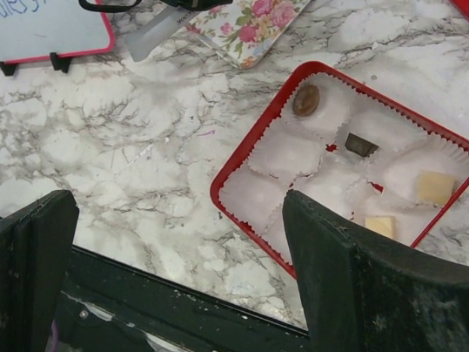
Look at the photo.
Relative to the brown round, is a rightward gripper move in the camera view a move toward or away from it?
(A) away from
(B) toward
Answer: B
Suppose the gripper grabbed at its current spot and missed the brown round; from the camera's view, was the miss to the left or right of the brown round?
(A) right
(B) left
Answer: B
